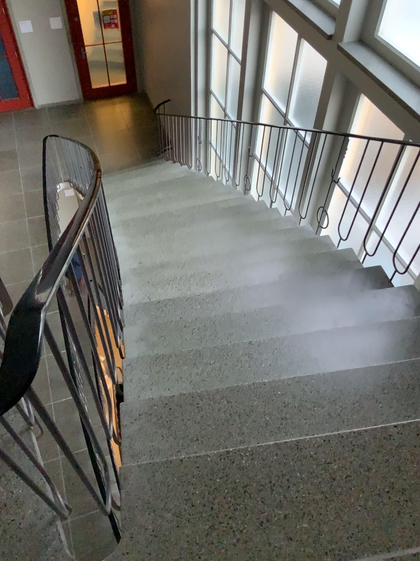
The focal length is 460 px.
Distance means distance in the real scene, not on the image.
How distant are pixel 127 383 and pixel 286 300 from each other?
107 cm

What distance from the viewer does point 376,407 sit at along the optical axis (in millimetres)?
1744

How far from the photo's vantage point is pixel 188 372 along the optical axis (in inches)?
79.2

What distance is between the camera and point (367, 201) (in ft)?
11.7

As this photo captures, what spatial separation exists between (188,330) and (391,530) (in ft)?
4.32

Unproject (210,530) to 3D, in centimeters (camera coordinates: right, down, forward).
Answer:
(0, 72, 131)

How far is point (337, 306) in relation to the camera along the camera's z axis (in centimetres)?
252

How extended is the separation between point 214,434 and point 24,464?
74 centimetres

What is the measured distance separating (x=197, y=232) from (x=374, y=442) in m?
2.87

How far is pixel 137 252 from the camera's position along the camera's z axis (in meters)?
3.78

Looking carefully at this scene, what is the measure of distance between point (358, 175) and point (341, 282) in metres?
1.39

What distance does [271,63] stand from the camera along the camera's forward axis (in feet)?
15.1

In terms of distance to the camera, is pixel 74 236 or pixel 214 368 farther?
pixel 214 368

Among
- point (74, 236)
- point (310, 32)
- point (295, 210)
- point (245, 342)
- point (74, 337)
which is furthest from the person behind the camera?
point (295, 210)

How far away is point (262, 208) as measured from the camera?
4684 mm

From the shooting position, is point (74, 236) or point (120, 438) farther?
point (120, 438)

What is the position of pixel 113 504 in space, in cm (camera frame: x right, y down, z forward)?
(-25, 61, 124)

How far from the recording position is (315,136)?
151 inches

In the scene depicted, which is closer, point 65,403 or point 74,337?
point 65,403

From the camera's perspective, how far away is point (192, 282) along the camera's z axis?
9.93 ft

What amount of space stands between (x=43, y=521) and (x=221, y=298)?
5.31 feet

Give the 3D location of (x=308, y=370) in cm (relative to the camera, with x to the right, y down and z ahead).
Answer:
(43, 41, 201)

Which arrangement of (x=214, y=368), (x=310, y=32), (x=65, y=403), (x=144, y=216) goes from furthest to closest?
(x=144, y=216)
(x=310, y=32)
(x=214, y=368)
(x=65, y=403)
